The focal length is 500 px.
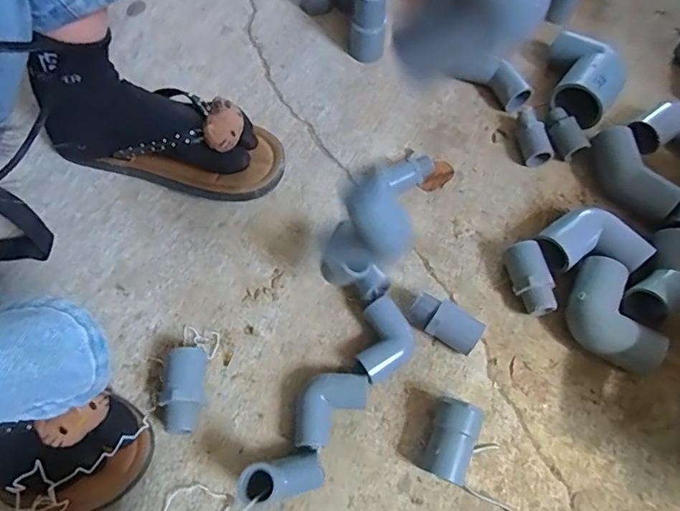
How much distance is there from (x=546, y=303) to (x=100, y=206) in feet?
1.428

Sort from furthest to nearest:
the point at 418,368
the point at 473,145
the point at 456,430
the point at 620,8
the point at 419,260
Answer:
the point at 620,8 → the point at 473,145 → the point at 419,260 → the point at 418,368 → the point at 456,430

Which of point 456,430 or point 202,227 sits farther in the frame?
point 202,227

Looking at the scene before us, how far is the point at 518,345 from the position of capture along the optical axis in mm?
450

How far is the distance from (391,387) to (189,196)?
0.891 feet

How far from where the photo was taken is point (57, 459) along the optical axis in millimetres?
368

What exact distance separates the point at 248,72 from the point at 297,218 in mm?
198

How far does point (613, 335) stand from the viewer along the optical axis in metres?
0.422

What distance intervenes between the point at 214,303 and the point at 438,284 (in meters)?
0.209

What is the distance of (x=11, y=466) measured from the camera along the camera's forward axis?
0.368 metres

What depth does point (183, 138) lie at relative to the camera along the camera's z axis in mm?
450

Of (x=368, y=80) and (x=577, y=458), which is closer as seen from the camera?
(x=577, y=458)

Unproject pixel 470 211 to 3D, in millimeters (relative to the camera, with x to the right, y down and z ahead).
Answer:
(132, -45, 508)

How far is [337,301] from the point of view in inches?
18.09

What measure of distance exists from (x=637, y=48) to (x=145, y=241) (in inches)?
24.73

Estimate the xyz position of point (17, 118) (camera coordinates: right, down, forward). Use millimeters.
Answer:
(-356, -152, 554)

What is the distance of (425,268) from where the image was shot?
1.574 ft

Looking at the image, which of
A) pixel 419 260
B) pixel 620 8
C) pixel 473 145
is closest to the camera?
pixel 419 260

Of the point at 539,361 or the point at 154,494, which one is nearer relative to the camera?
the point at 154,494

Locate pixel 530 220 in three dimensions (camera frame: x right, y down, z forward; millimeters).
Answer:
(191, -35, 504)

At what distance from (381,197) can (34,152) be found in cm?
44.3

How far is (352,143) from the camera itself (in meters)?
0.536

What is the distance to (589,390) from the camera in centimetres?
43.6
